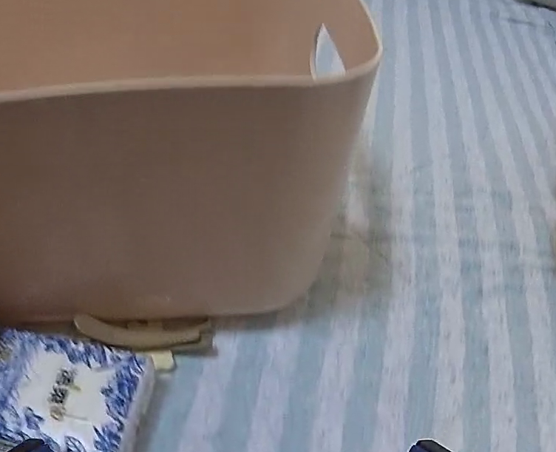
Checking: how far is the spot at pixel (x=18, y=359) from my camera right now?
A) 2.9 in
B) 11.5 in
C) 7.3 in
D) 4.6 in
C

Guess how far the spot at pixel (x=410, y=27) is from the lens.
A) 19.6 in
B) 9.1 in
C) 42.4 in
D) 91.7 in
A

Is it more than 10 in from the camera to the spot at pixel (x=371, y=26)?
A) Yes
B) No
B

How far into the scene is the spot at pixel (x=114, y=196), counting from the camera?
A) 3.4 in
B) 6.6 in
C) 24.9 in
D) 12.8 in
B

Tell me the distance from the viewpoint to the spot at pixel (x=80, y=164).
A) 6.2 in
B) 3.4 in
A

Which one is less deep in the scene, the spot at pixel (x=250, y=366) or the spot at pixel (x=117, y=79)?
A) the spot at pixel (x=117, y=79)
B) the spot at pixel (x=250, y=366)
B

